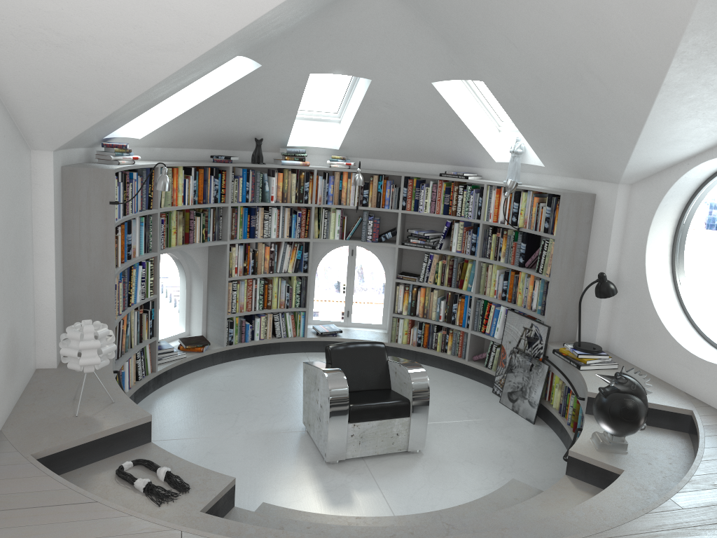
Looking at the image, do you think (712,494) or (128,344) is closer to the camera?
(712,494)

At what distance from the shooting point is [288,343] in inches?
269

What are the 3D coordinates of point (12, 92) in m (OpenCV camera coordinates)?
(-1.79, -0.82, 3.21)

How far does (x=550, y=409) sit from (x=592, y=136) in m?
2.41

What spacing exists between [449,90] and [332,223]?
194 cm

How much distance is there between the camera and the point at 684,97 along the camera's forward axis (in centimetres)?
362

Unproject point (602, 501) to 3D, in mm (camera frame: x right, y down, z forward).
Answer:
(1350, 1388, 3435)

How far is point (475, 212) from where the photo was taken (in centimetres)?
630

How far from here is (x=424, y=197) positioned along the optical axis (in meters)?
6.56

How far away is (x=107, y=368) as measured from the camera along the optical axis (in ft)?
14.2

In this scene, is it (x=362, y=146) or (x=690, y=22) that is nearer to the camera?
(x=690, y=22)

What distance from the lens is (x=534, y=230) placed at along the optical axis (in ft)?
18.9

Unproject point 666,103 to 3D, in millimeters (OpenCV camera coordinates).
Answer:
(1831, -873, 3685)

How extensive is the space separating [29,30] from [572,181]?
4622 mm

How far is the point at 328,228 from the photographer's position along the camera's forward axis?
267 inches

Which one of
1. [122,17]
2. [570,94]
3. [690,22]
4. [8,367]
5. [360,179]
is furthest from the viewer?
[360,179]

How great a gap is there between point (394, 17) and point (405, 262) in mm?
2924

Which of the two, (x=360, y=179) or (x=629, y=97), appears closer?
(x=629, y=97)

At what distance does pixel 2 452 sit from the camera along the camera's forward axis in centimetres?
316

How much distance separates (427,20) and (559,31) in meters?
1.34

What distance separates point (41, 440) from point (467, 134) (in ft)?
14.6

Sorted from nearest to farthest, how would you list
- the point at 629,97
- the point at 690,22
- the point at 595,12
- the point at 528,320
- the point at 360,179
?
the point at 690,22, the point at 595,12, the point at 629,97, the point at 528,320, the point at 360,179

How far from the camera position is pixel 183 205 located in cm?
574
